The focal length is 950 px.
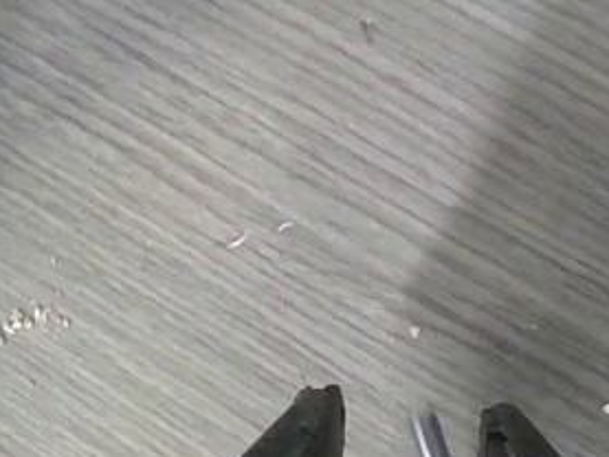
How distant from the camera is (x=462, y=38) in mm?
162

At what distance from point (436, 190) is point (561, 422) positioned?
0.049 metres

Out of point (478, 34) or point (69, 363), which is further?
point (69, 363)

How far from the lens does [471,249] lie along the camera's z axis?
0.557 feet

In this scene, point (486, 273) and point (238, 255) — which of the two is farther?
point (238, 255)

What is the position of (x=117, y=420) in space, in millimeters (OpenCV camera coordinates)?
(-40, 43, 213)

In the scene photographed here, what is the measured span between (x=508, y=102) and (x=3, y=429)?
0.141 m

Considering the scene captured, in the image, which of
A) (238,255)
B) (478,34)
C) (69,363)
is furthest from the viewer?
(69,363)

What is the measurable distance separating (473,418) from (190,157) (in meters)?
0.074

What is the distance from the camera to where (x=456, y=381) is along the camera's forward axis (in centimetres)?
17.6

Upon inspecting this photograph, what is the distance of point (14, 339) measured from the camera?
22.0cm

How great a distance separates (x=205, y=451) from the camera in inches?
8.07

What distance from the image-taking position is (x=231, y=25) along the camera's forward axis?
0.591 ft

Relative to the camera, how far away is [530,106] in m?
0.160

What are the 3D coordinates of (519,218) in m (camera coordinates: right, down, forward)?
(0.038, -0.002, 0.165)

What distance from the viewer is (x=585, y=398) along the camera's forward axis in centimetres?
16.6

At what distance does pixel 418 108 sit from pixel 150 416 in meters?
0.091

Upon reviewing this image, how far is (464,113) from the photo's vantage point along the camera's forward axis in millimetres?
165

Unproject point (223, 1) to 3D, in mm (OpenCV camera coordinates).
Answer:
(-14, -41, 180)

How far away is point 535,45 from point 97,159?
0.091m

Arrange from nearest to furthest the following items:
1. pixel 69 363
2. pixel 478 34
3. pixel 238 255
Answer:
pixel 478 34, pixel 238 255, pixel 69 363

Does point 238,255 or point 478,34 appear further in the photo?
point 238,255

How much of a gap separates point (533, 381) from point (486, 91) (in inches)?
2.09
